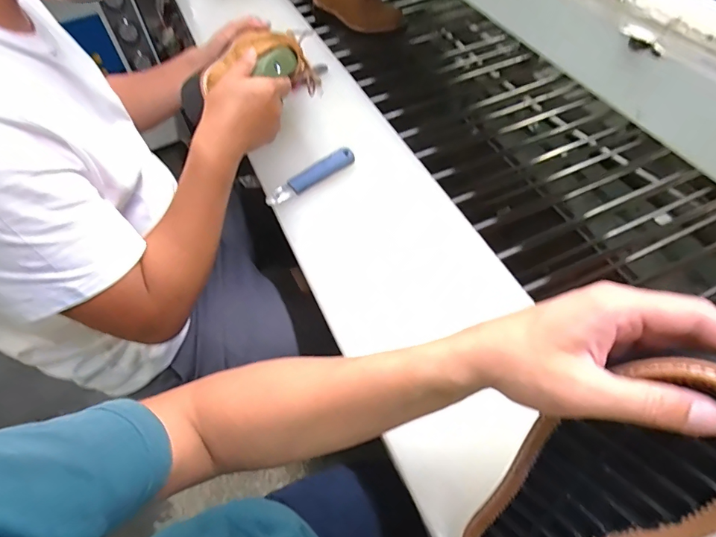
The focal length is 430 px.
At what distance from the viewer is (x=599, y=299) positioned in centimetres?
24.7

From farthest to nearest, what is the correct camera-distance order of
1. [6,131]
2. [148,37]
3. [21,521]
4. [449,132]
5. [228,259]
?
[148,37], [449,132], [228,259], [6,131], [21,521]

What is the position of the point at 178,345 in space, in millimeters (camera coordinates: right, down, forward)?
(-269, 116, 649)

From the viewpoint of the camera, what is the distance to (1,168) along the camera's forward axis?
365mm

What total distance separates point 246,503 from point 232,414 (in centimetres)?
28.2

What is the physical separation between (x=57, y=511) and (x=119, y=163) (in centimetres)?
69.0

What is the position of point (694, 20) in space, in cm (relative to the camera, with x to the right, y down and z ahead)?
(23.3, -17.2, 30.0)

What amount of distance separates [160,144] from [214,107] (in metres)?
1.32

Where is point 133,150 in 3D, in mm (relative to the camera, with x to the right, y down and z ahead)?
(-387, -204, 745)

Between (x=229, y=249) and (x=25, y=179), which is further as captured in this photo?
(x=229, y=249)

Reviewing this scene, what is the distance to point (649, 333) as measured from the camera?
250 mm

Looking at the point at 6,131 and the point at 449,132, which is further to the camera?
the point at 449,132

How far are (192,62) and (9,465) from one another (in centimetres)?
65.1

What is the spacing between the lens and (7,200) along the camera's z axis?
14.63 inches

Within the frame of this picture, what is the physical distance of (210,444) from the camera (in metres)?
0.33

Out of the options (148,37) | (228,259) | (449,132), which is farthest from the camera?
(148,37)

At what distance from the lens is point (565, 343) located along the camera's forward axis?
0.25m

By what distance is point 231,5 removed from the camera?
1133mm

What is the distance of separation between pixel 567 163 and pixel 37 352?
113.7cm

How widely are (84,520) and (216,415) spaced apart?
3.92 inches

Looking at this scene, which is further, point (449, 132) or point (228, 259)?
point (449, 132)

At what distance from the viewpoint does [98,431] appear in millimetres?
280

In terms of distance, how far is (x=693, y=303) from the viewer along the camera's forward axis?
23.7cm
